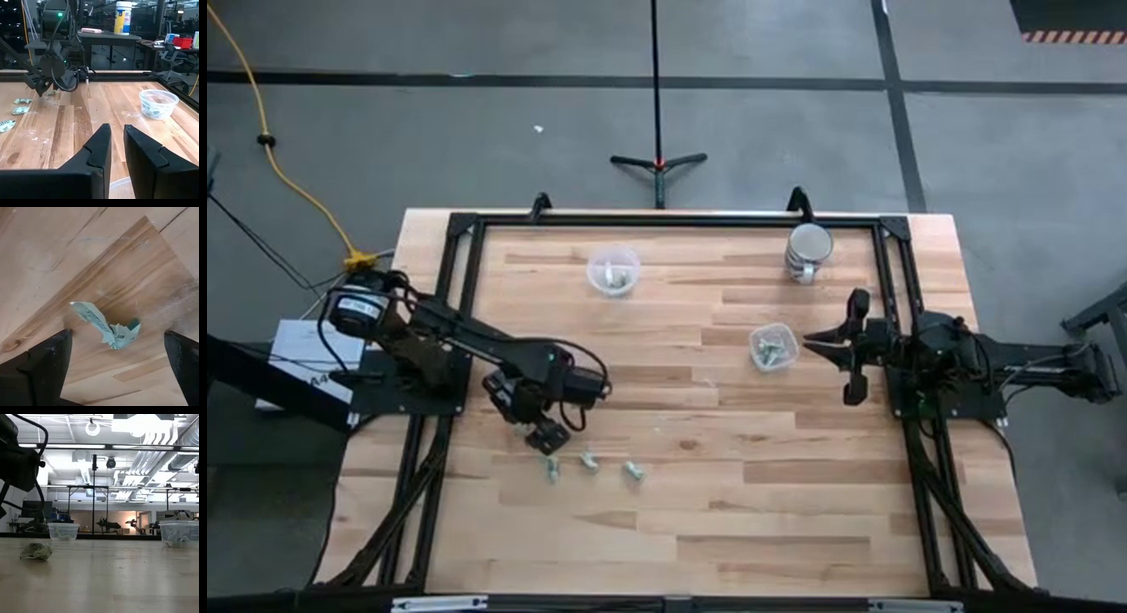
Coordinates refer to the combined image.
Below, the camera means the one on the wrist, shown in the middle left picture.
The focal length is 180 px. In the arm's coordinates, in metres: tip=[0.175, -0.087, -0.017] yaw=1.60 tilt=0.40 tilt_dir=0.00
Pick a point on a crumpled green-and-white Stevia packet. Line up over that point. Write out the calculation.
Crumpled green-and-white Stevia packet: pixel (107, 325)
Where the gripper would land: (122, 339)
Error right in the picture ≈ -0.009 m
Error up in the picture ≈ 0.014 m
Picture right, in the arm's axes = (cos(yaw), sin(yaw)) = (cos(1.60), sin(1.60)) = (-0.029, 1.000)
Picture up, in the arm's axes = (-sin(yaw), cos(yaw)) = (-1.000, -0.029)
Move = error right × picture right + error up × picture up = -0.009 × (-0.029, 1.000) + 0.014 × (-1.000, -0.029) = (-0.014, -0.009) m
New position = tip + move = (0.175, -0.087) + (-0.014, -0.009) = (0.161, -0.096) m
Distance to move = √((-0.014)² + (-0.009)²) = 0.017 m
Already lined up (within 0.02 m)? 0.017 < 0.02, so yes
